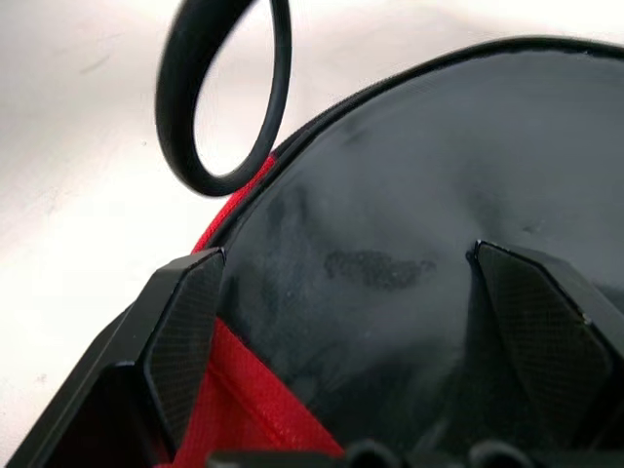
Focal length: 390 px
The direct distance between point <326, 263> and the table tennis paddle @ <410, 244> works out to 2.5cm.
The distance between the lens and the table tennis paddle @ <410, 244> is 10.8cm.
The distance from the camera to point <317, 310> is 10.0cm.
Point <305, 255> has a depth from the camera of 10.6cm.
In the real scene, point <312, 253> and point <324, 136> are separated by 3.8cm, point to point.
